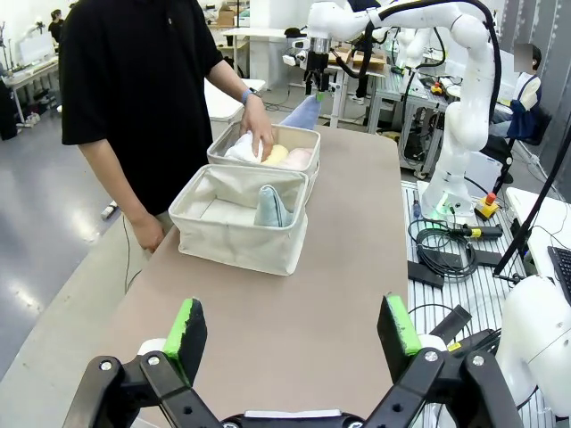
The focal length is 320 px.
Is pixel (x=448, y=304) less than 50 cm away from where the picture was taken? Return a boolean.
False
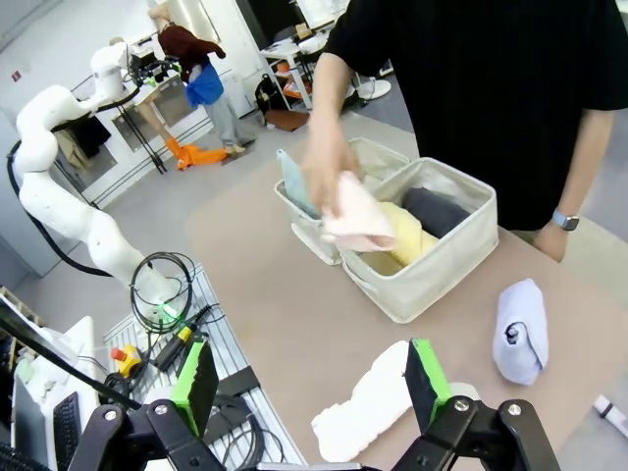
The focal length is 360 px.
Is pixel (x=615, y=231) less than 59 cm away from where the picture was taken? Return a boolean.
False
